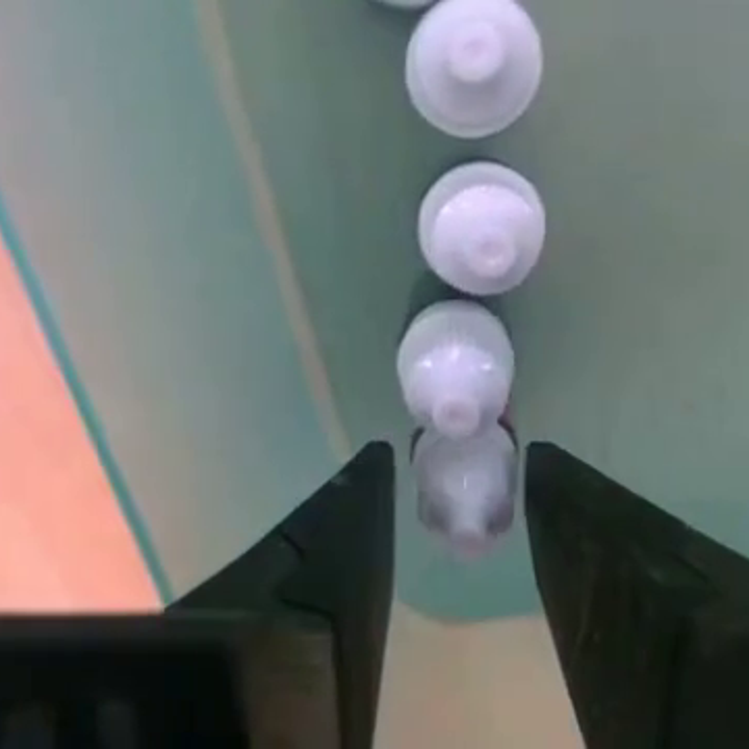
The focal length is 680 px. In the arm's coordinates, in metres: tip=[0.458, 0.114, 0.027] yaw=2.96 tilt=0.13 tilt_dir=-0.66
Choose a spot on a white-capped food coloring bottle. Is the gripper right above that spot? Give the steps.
White-capped food coloring bottle: pixel (460, 481)
Spot straight below the gripper: (459, 490)
Gap right in the picture ~ 0.000 m
Gap up in the picture ~ 0.003 m
Picture right, in the arm's axes = (cos(yaw), sin(yaw)) = (cos(2.96), sin(2.96)) = (-0.984, 0.181)
Picture up, in the arm's axes = (-sin(yaw), cos(yaw)) = (-0.181, -0.984)
Move = gap right * picture right + gap up * picture up = 0.000 * (-0.984, 0.181) + 0.003 * (-0.181, -0.984) = (-0.001, -0.003) m
Goal = tip + move = (0.458, 0.114) + (-0.001, -0.003) = (0.457, 0.111) m
Length of the move = sqrt((-0.001)**2 + (-0.003)**2) = 0.003 m
Lined up (within 0.02 m)? 0.003 < 0.02, so yes
